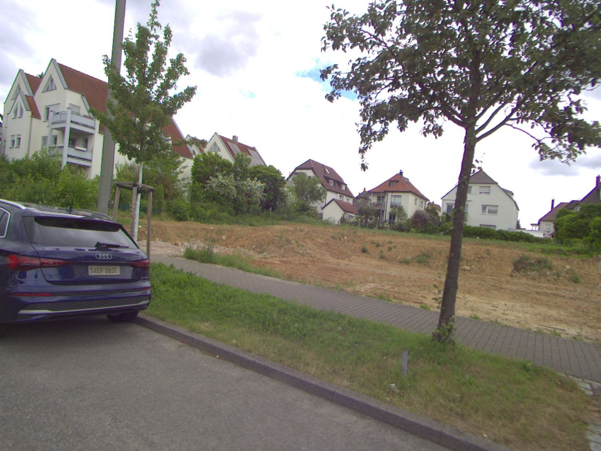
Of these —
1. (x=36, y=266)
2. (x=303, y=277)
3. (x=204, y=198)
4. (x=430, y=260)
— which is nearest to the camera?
(x=36, y=266)

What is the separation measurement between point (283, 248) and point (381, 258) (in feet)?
22.0

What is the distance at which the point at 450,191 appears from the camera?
55830 millimetres

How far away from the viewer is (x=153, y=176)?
1195 inches

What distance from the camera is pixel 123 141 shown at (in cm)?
817

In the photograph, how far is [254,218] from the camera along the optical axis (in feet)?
130

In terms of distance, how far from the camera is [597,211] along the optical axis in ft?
103

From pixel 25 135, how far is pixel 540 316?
41.8m

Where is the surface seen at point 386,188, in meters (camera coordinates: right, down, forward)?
(15.08, -6.29, 64.68)

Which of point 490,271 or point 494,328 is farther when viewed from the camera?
point 490,271

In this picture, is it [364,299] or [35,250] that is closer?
[35,250]

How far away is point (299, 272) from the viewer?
1215 cm

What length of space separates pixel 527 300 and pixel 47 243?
12313mm

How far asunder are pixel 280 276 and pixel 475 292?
671 cm

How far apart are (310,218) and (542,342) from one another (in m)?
40.9

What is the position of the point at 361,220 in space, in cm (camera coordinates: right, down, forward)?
(939, -66, 5683)

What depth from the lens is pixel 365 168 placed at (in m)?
5.92

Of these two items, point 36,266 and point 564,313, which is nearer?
point 36,266

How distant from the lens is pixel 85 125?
32.2 metres

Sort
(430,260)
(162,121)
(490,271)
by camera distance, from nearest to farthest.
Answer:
(162,121), (490,271), (430,260)

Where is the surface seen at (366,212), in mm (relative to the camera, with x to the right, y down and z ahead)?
(9975, -1912, 55186)

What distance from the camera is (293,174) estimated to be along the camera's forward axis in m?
71.7

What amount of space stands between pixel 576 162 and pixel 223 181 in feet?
111
